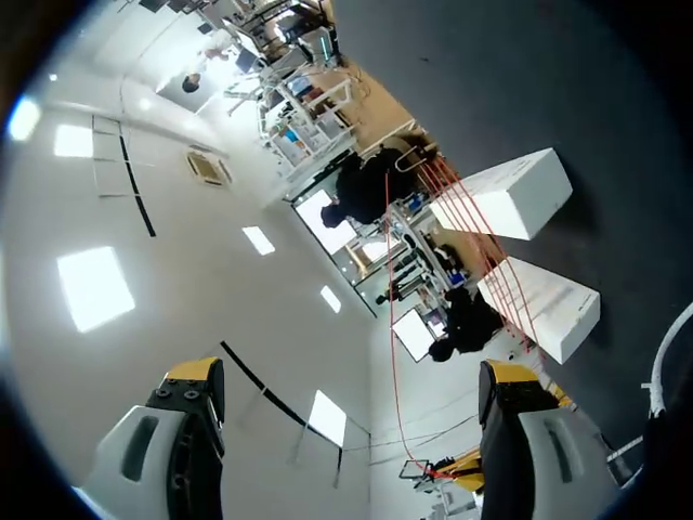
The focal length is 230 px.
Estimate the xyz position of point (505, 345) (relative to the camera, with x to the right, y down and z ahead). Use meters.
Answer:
(2.091, 1.093, 2.470)

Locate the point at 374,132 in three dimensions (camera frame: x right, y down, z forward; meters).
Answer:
(0.343, -2.067, 3.132)

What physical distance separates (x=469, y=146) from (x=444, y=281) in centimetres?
174.6

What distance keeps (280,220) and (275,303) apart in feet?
9.388

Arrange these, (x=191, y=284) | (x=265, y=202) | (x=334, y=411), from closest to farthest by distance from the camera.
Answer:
(x=191, y=284) → (x=334, y=411) → (x=265, y=202)

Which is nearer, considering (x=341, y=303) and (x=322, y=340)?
(x=322, y=340)

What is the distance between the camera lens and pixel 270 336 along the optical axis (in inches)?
97.93

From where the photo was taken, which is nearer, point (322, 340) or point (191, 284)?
point (191, 284)

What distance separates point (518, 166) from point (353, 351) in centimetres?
444.8

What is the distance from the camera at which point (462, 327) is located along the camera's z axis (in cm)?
169.6

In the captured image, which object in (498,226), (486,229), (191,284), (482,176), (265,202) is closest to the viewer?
(498,226)

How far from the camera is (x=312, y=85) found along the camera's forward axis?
3663 millimetres

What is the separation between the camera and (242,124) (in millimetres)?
4107

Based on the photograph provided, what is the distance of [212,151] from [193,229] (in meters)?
2.638

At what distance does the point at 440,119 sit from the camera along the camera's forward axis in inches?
13.76

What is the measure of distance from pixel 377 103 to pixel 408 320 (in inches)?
101.01

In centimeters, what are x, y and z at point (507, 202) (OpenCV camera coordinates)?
(15.8, -6.4, 18.8)

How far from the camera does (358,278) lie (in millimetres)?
6471

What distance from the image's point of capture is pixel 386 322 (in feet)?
19.217

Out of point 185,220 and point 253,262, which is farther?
point 253,262

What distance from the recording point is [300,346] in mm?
2912

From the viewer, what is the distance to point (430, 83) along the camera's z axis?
0.282 meters

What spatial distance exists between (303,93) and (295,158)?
152.8 centimetres
